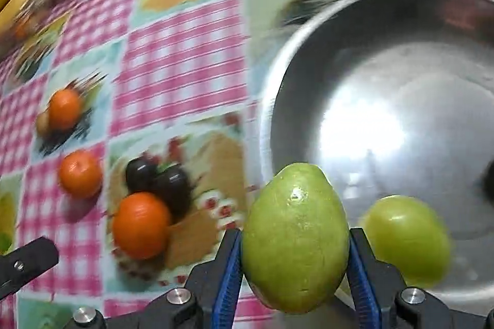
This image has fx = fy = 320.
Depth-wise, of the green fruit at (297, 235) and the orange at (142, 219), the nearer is the green fruit.
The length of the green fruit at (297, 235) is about 5.2 centimeters.
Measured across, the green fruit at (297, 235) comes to 3.6 centimeters.
